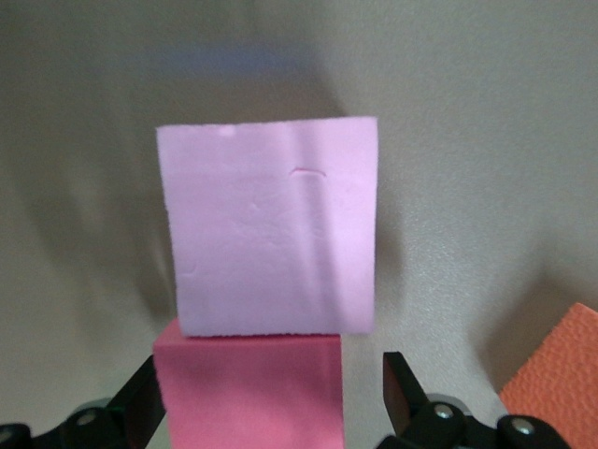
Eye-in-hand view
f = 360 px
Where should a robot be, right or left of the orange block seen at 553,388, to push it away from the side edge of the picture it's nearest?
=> Right
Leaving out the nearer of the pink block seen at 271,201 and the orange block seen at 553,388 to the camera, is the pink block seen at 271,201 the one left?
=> No
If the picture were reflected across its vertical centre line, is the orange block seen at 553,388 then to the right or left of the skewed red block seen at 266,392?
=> Left
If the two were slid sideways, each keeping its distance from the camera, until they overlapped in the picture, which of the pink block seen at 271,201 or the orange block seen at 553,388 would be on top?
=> The pink block
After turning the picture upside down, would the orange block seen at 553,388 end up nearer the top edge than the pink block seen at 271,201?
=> Yes
